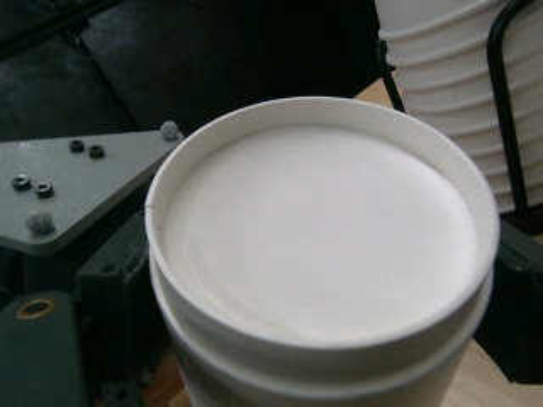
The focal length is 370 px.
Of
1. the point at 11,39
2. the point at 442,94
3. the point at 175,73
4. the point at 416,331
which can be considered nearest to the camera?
the point at 416,331

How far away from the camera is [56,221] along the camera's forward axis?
0.298ft

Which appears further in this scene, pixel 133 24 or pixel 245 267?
pixel 133 24

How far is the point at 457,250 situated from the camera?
0.062 metres

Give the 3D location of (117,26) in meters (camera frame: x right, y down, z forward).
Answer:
(-0.430, -0.496, 1.032)

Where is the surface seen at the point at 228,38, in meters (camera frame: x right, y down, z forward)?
(-0.139, -0.531, 1.182)

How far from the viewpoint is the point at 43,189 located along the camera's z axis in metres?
0.096

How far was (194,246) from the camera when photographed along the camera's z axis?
65mm

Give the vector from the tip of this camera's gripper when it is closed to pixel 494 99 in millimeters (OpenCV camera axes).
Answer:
(98, -57, 65)

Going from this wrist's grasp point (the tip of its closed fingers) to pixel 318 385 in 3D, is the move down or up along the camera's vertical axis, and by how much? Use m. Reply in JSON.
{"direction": "down", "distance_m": 0.019}

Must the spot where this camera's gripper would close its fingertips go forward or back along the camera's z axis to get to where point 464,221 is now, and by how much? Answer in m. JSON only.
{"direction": "back", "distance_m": 0.047}

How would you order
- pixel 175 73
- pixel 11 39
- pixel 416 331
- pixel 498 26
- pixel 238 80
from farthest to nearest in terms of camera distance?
1. pixel 238 80
2. pixel 175 73
3. pixel 11 39
4. pixel 498 26
5. pixel 416 331

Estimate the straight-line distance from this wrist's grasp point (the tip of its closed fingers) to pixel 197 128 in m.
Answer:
1.150

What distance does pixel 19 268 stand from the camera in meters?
0.110

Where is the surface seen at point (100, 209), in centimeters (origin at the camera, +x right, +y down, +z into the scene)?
(-4.5, 0.2, 9.7)

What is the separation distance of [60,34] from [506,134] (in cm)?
108.0

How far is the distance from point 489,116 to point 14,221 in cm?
20.7

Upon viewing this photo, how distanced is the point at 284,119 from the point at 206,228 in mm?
33

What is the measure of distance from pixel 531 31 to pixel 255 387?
196 millimetres

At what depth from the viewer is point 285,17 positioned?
125.1 cm

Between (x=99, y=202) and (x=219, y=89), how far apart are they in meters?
1.181

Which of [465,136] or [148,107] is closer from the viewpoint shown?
[465,136]

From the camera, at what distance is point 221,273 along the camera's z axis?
0.062 meters

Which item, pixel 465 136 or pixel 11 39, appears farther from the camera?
pixel 11 39

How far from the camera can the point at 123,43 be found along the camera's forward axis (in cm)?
105.0

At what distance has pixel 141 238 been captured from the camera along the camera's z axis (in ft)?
0.248

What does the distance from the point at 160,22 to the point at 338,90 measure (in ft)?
2.212
